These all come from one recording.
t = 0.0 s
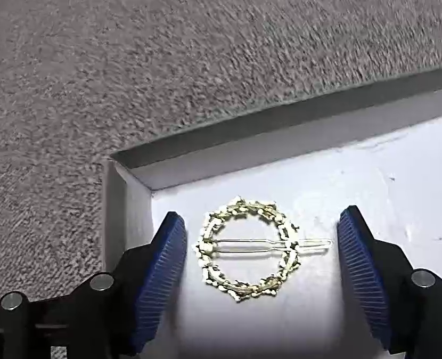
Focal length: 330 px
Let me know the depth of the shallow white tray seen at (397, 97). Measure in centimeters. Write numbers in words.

Eleven centimetres

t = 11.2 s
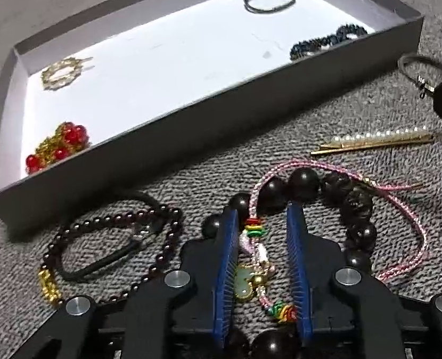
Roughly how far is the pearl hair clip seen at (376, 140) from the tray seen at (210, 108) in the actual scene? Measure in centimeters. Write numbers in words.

Eight centimetres

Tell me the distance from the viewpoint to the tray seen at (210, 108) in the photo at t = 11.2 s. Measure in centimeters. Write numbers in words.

Fifteen centimetres

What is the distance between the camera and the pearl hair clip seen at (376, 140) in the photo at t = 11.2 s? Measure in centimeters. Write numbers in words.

Fifteen centimetres

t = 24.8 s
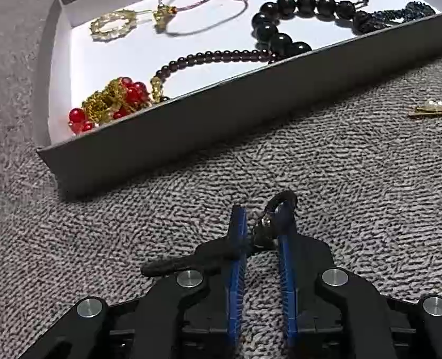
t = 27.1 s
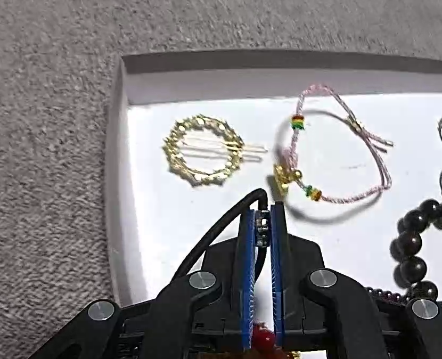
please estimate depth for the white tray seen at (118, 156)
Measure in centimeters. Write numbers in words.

Thirteen centimetres

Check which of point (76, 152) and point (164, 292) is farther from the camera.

Point (76, 152)

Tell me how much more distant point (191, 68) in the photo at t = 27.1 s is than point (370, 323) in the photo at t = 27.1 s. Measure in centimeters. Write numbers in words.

Ten centimetres

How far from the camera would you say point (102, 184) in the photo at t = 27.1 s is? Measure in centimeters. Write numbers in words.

Fifteen centimetres

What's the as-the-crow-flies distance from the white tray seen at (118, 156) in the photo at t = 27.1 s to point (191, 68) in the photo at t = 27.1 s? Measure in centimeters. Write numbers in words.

Six centimetres

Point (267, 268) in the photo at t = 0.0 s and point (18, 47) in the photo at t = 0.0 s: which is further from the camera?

Point (18, 47) in the photo at t = 0.0 s

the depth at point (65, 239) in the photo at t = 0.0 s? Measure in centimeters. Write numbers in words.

Fourteen centimetres

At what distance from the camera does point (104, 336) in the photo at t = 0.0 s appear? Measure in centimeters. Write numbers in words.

Seven centimetres

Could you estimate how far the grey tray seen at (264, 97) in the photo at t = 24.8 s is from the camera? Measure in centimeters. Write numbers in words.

Thirteen centimetres

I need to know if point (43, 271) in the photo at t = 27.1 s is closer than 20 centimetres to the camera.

Yes

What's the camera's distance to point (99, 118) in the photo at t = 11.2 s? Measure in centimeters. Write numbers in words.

Twenty-one centimetres

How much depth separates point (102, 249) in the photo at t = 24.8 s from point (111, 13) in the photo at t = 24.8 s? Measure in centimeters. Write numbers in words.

Eleven centimetres

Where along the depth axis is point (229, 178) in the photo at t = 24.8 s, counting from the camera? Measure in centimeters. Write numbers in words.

Thirteen centimetres

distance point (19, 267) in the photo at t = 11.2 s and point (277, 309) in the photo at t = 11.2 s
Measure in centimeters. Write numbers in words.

Twelve centimetres

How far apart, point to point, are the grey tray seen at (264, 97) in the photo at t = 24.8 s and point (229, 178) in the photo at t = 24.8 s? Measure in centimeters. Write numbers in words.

Four centimetres

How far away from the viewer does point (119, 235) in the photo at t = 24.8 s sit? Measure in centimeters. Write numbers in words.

Thirteen centimetres

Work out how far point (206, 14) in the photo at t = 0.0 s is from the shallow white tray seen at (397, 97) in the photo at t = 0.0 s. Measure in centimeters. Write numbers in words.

Thirteen centimetres

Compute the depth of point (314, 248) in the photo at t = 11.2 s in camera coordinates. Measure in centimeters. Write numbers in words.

Nine centimetres

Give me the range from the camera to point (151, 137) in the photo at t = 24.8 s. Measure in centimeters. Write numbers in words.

Thirteen centimetres

